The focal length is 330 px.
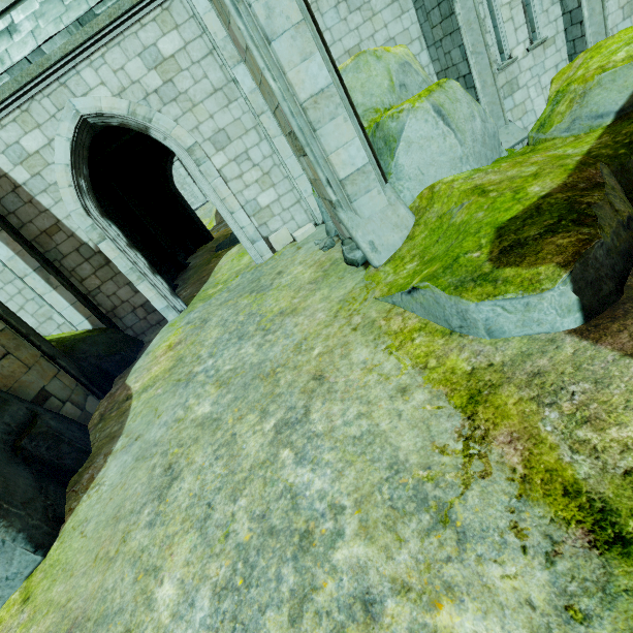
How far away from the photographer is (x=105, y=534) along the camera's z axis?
3517mm

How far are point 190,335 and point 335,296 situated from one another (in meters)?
3.88

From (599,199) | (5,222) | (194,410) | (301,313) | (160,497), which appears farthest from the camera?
(5,222)

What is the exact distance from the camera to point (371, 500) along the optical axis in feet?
7.62

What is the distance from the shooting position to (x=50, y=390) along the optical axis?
6137mm

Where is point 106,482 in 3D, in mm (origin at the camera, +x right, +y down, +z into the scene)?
(-2756, 2179, 4318)

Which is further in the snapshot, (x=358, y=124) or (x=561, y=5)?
(x=561, y=5)

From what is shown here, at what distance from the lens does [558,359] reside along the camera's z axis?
2.41 m

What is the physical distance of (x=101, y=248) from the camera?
810 cm

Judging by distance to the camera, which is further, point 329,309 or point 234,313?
point 234,313

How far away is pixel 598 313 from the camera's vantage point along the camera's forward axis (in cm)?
254

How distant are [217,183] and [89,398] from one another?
5.64 m

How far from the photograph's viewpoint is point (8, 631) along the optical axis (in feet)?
10.4

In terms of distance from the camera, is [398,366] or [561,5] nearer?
[398,366]

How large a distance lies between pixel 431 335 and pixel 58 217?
8879 mm

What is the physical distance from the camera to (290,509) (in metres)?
2.59

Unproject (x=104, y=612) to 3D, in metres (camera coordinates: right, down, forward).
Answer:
(-1.76, 2.46, 2.75)

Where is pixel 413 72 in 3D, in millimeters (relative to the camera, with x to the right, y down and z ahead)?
(1721, -4342, 5852)

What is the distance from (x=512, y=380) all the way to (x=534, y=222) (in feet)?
5.03

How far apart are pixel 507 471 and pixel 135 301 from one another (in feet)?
30.3

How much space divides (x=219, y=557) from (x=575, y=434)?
265 cm

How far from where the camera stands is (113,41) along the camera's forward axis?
6.68 meters

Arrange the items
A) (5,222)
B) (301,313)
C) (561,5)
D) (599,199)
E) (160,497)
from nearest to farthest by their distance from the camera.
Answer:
(599,199)
(160,497)
(301,313)
(5,222)
(561,5)
